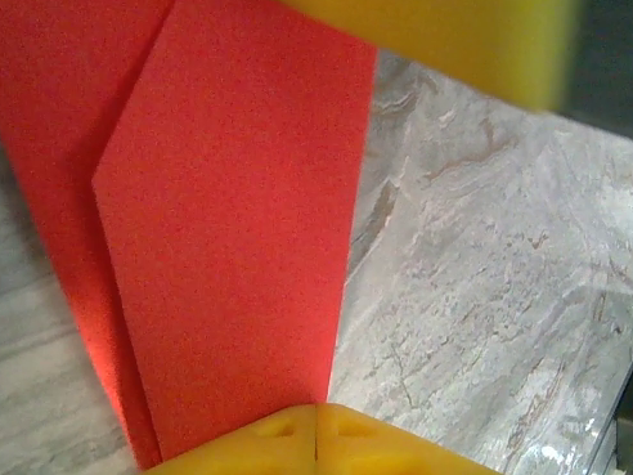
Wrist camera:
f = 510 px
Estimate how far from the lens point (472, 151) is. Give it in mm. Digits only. 128
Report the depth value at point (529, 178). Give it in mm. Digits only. 155
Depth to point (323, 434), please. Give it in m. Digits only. 0.077
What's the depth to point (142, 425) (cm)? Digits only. 6.9
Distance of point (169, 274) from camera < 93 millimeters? yes
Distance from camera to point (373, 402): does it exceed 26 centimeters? no
